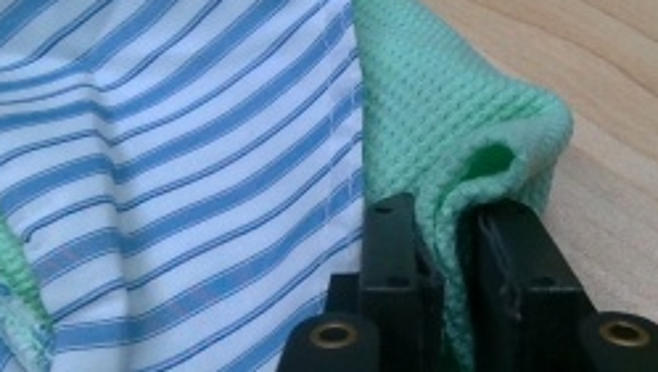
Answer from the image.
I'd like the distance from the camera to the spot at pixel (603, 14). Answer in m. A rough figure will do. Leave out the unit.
0.14
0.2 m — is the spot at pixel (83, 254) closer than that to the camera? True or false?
True
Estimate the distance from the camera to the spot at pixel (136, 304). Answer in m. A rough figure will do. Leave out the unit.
0.10
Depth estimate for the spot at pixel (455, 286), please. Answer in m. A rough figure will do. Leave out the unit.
0.09
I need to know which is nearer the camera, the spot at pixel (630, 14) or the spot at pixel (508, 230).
spot at pixel (508, 230)
